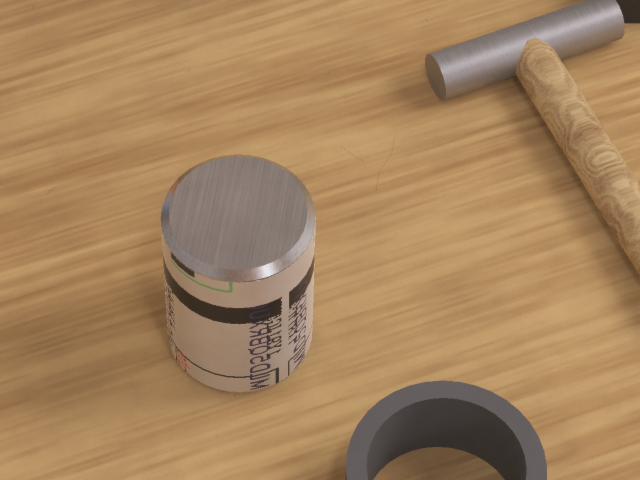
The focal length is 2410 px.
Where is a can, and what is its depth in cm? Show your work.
Pixel: (239, 272)
Edge pixels: (164, 278), (313, 268)
Span in the image = √((313 − 164)² + (278 − 268)²) = 149 px
Real span ≈ 7.3 cm
Distance = focal length × real span ÷ span in the image = 2410 × 7.3 ÷ 149 = 118.1 cm
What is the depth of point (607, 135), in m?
1.291
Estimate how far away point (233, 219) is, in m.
1.146
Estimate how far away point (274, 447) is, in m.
1.203
